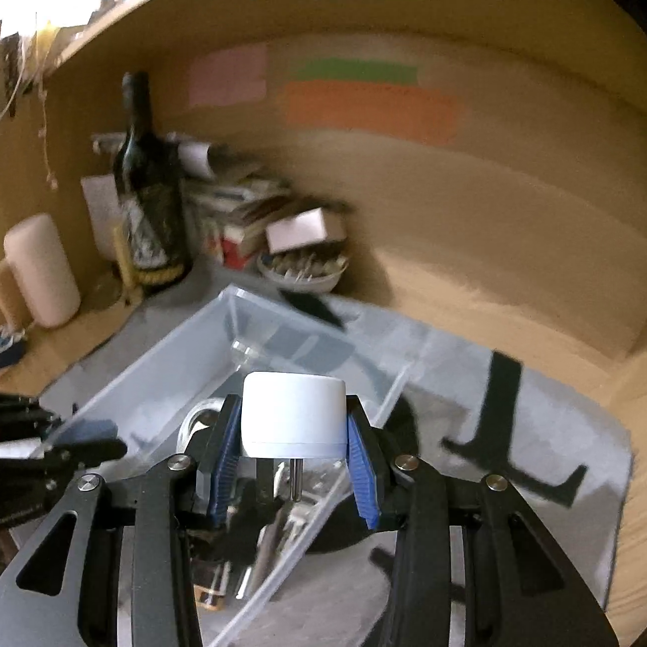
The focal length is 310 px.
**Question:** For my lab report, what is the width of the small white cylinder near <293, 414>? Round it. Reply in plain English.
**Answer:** roughly 4 cm

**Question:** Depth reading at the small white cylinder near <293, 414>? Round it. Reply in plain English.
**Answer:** Looks like 10 cm.

